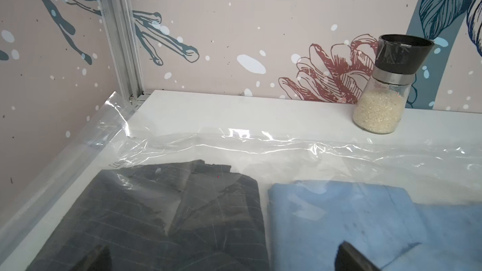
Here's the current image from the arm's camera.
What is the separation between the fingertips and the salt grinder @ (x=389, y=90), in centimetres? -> 34.6 centimetres
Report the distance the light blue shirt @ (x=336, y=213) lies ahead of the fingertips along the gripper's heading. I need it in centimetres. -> 9.6 centimetres
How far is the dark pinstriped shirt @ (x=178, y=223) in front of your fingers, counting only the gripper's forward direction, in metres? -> 0.087 metres
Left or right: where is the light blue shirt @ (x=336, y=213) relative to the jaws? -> Right
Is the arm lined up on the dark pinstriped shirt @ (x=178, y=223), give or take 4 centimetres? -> No
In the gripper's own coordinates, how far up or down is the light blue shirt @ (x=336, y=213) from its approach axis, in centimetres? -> Down 8.3 centimetres
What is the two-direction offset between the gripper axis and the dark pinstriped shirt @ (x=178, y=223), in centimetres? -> Left 3.9 centimetres; down 8.5 centimetres
